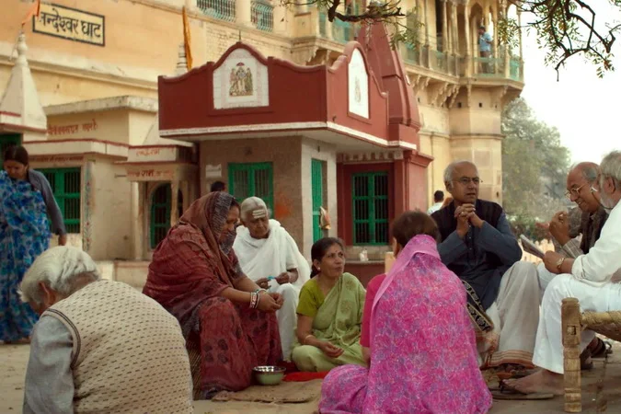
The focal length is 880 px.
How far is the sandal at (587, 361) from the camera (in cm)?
543.6
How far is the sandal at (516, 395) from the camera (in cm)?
457.0
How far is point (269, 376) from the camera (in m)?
5.270
